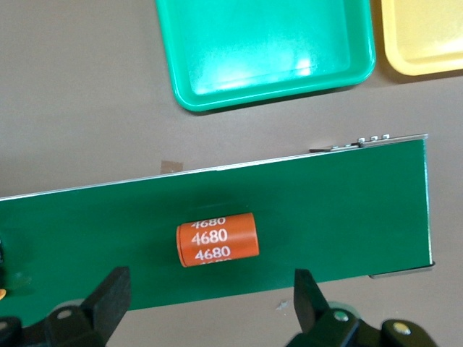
In the wrist camera image, does the gripper need to move up or down to point straight at the yellow tray at x=423, y=29?
Answer:
Up
Determine the lateral and vertical displacement of the end effector required to align it with the green tray at x=235, y=52 in the gripper frame. (Unit: m)
Answer:
Right by 0.016m and up by 0.193m
If the hand keeps moving straight where it points, how far until the fingertips are level with the yellow tray at x=423, y=29, in m?
Answer:
0.220m
Is the yellow tray at x=423, y=29 positioned to the left or right of the gripper in this frame?
Answer:
Right
